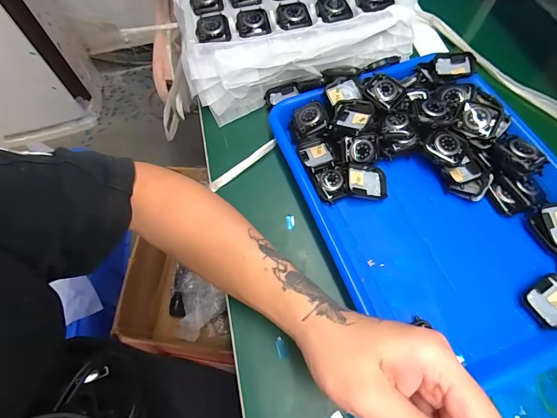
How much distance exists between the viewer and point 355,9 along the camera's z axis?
0.391m

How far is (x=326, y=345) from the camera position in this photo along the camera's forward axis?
0.204 metres

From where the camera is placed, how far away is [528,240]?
0.321 metres

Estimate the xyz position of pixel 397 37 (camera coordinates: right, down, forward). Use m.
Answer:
(0.139, -0.201, 0.391)

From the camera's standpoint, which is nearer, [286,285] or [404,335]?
[404,335]

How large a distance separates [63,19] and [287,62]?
4.455ft

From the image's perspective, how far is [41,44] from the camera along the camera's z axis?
1084 millimetres

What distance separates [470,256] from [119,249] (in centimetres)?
91.3

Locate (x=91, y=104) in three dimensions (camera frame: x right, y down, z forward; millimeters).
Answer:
(-749, -420, 1339)

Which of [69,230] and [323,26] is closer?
[69,230]

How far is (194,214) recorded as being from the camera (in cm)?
28.8

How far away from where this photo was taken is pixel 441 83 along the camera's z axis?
379 millimetres

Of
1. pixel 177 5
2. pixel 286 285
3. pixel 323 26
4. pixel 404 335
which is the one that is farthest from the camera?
pixel 177 5

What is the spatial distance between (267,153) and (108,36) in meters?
1.428

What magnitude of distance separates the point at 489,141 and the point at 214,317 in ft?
2.724

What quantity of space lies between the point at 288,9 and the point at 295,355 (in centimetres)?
37.9

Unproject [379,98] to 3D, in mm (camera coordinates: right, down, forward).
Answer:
(110, -120, 361)

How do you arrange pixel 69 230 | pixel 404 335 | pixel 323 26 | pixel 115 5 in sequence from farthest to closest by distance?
1. pixel 115 5
2. pixel 323 26
3. pixel 69 230
4. pixel 404 335

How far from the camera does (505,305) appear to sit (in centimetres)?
30.0

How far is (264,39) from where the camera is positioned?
1.245 feet

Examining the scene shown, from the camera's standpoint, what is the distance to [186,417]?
442 mm

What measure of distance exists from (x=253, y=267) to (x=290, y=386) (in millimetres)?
113

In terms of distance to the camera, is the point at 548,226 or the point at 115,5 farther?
the point at 115,5
